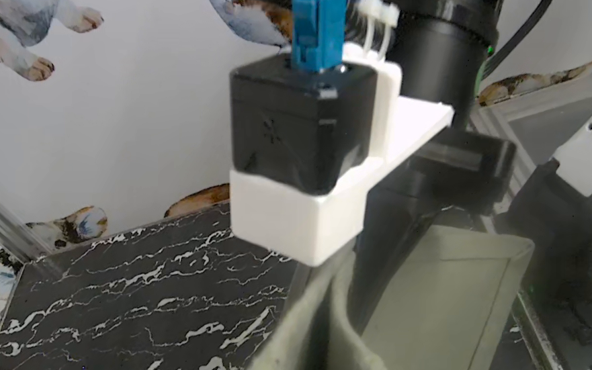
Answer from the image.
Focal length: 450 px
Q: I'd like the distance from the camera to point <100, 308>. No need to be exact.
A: about 65cm
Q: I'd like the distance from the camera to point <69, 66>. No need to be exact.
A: about 61cm
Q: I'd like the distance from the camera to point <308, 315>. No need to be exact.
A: about 11cm
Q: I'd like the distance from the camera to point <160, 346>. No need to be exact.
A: about 58cm
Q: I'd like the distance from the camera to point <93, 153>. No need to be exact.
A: about 70cm
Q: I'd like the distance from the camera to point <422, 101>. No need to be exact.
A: about 19cm
